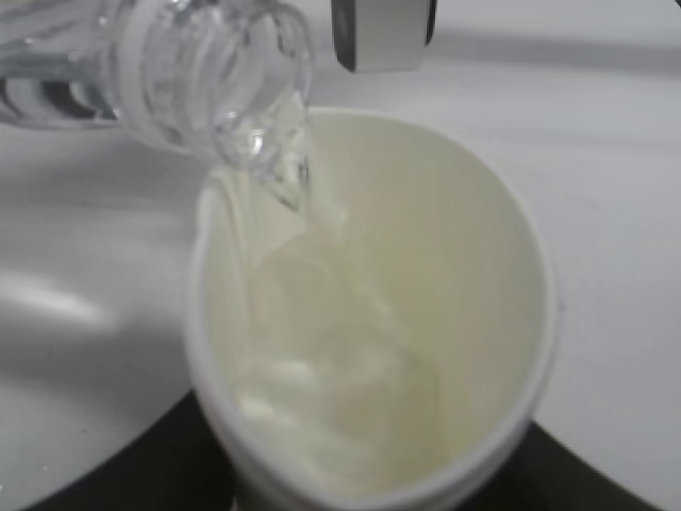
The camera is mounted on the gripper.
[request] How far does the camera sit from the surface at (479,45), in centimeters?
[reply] 38.2 centimeters.
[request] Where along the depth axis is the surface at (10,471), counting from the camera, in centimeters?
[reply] 15.1 centimeters.
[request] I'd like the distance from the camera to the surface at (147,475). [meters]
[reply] 0.072 meters.
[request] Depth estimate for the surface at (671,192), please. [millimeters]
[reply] 256 millimeters.
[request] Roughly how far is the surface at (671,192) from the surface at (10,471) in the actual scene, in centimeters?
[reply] 29.0 centimeters.
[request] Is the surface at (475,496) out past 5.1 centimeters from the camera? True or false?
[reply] True.
